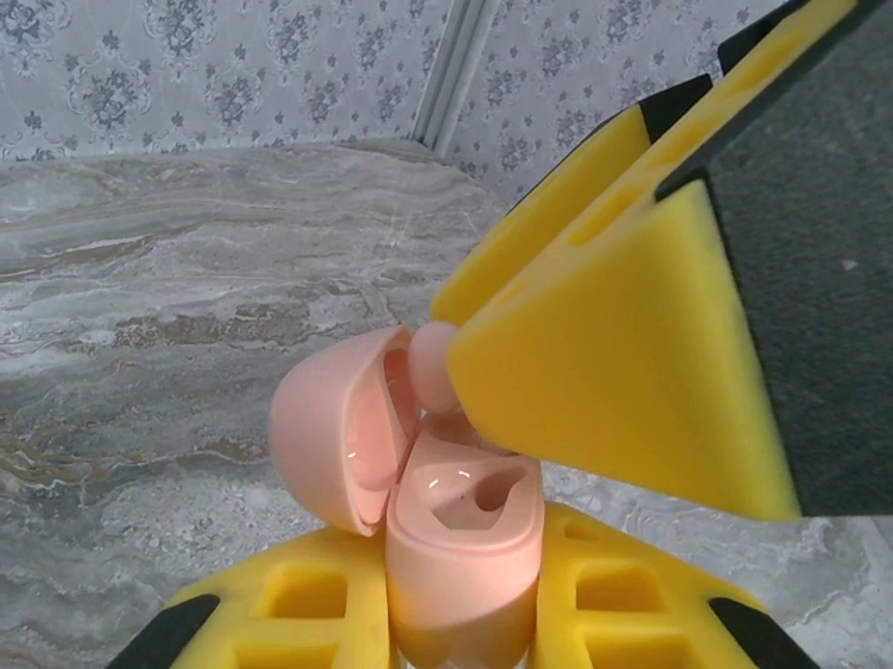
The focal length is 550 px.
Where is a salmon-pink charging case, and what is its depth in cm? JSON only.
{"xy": [345, 411], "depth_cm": 6.4}
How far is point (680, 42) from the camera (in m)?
0.570
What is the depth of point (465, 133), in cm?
77.3
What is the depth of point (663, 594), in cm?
6.3
